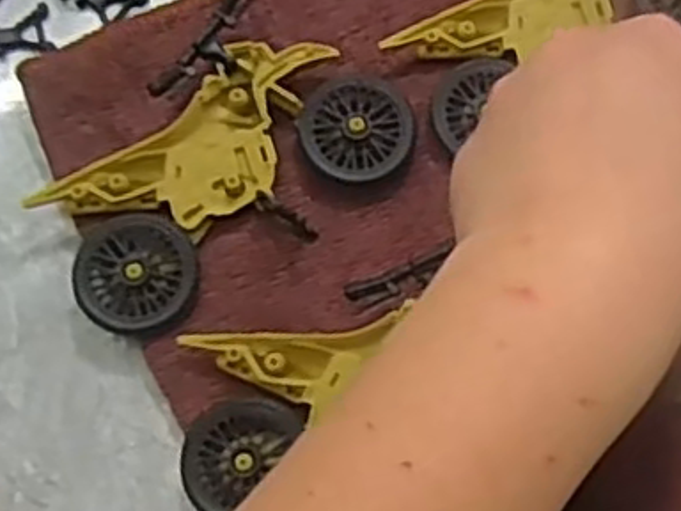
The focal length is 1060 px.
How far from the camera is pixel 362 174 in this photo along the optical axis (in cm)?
34.7

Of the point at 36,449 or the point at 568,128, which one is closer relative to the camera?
the point at 568,128

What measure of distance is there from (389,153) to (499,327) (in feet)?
0.463

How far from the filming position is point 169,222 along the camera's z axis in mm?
342

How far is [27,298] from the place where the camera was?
352 millimetres

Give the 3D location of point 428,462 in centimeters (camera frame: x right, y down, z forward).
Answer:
(1.7, 4.0, 20.6)

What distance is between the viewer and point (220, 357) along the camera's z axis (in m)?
0.327

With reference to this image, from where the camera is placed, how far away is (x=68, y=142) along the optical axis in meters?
0.360

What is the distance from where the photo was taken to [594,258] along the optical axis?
22.0 centimetres

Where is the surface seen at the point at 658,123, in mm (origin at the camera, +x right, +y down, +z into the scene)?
(75, -31, 244)

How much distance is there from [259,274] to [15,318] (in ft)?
0.262

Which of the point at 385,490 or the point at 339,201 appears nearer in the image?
the point at 385,490

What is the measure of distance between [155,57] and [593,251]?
20.0cm

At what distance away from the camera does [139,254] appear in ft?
1.115

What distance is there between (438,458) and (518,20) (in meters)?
0.201

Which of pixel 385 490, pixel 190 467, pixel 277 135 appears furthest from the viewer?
pixel 277 135

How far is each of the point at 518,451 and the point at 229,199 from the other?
0.545 ft

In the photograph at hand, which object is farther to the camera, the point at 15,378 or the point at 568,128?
the point at 15,378

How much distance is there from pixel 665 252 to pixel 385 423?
72mm

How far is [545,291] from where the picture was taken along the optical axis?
0.712 ft

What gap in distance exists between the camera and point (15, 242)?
35.8 cm

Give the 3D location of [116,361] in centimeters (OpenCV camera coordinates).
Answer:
(-7.0, 3.3, 34.0)

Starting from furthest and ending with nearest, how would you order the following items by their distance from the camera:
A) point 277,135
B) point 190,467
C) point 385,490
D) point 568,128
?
point 277,135
point 190,467
point 568,128
point 385,490
